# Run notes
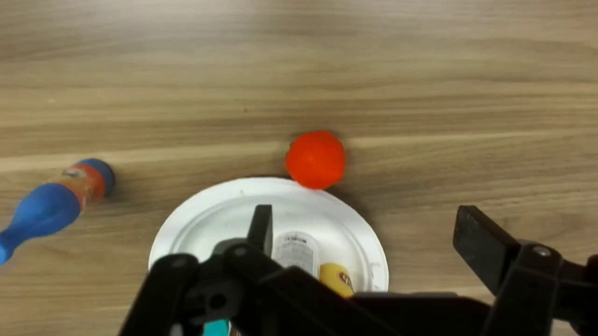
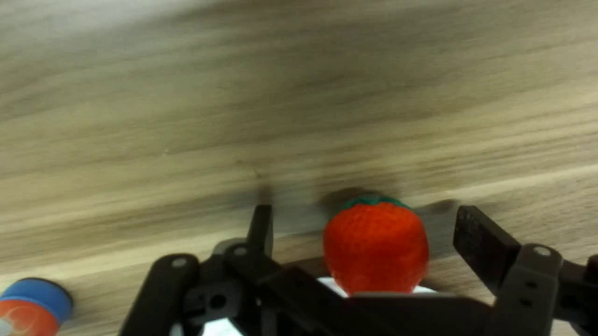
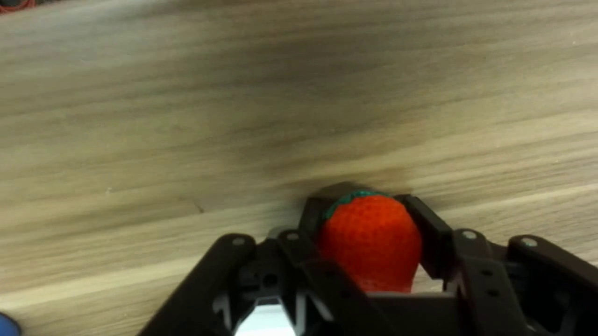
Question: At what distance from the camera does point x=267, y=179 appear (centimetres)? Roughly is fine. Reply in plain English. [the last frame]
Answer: Maybe 16 cm.

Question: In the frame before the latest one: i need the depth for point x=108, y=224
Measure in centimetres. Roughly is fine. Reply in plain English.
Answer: Roughly 17 cm.

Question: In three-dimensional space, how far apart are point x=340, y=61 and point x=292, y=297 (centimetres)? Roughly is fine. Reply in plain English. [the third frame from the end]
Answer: Around 21 cm, point to point.

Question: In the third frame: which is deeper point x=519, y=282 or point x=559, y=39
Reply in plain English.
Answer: Point x=559, y=39 is the more distant one.

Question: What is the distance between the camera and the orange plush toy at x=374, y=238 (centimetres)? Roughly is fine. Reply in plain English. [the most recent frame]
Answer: The camera is 14 cm from the orange plush toy at x=374, y=238.

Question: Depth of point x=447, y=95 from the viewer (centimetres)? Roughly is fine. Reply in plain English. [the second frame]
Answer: I'd say 14 cm.

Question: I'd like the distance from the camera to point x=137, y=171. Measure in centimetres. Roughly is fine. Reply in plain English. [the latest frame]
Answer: It's roughly 15 cm from the lens.

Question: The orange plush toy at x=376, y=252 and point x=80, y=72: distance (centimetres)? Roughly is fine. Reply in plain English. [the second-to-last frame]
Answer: approx 13 cm

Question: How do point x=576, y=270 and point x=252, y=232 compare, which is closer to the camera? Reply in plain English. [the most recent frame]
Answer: Point x=576, y=270 sits closer.

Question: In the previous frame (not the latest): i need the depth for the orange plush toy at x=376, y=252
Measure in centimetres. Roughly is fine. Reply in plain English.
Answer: 13 cm from the camera.

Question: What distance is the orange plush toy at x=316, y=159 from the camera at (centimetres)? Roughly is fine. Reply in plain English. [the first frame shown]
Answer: I'd say 24 cm.

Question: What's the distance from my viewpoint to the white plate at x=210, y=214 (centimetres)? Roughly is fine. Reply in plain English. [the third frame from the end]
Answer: 30 cm from the camera.

